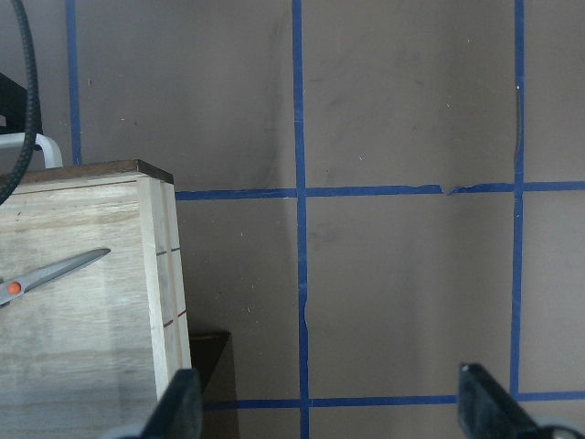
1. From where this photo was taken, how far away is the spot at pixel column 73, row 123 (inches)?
The camera is 18.2 inches from the spot at pixel column 73, row 123.
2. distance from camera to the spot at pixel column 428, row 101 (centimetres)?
It's about 45.8 centimetres away.
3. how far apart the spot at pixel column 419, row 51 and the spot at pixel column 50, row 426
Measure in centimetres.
roughly 49.8 centimetres
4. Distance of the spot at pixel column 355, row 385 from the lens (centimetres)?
The camera is 48.4 centimetres from the spot at pixel column 355, row 385.
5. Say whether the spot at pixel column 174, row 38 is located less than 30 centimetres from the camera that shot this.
no
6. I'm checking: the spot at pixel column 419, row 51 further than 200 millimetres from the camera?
yes
